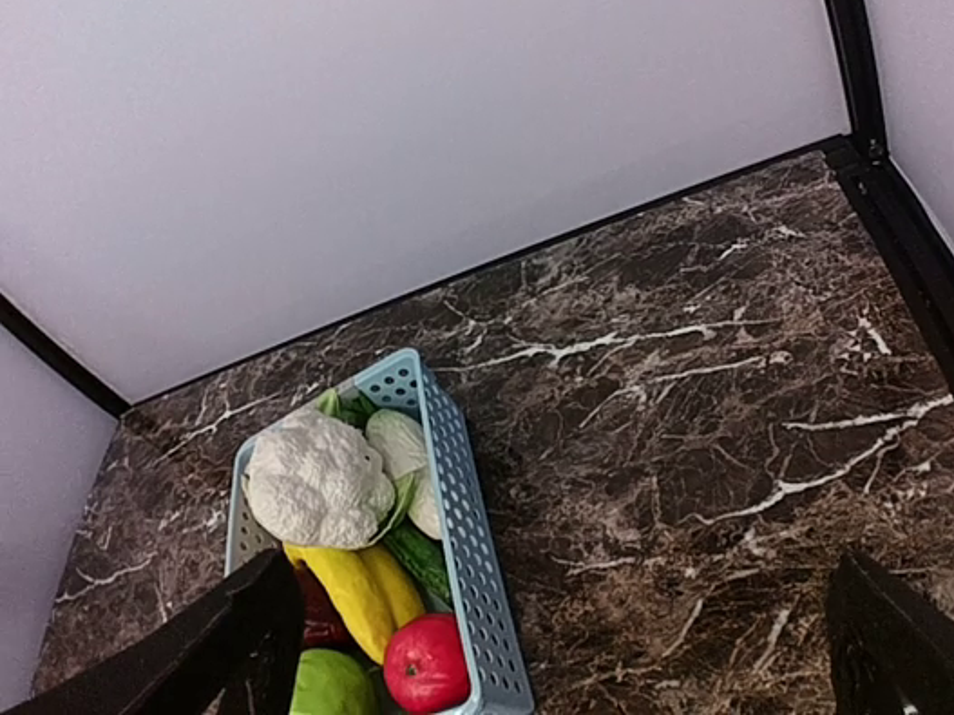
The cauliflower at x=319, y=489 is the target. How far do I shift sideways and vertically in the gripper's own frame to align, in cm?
It's 16.4 centimeters to the left and 20.2 centimeters down in the gripper's frame.

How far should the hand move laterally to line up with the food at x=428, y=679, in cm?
Approximately 7.8 centimeters to the left.

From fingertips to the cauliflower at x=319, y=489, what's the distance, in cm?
The cauliflower at x=319, y=489 is 34.0 centimeters away.

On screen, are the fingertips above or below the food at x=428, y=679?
The fingertips appear above the food at x=428, y=679 in the shot.

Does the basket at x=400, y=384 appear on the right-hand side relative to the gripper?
No

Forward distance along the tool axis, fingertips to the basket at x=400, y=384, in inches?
About 13.6 inches along the axis.

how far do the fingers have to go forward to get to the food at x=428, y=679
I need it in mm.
The food at x=428, y=679 is 110 millimeters ahead.

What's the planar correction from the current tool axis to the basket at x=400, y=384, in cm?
To center the basket at x=400, y=384 on the tool axis, the gripper moves 13.5 centimeters to the left and 20.2 centimeters down.

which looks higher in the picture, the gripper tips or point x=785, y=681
In the picture, the gripper tips appear higher than point x=785, y=681.

